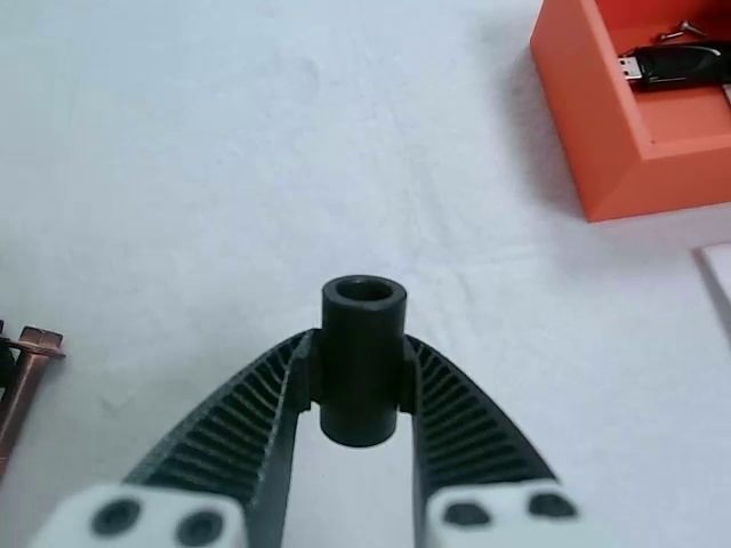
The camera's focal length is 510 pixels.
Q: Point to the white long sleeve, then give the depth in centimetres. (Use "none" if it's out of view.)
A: none
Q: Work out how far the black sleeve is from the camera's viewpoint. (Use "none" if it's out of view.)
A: It's 12.5 centimetres away.
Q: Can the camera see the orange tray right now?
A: yes
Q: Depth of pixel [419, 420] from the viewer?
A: 10.2 centimetres or so.
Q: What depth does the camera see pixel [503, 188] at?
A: Depth: 23.2 centimetres.
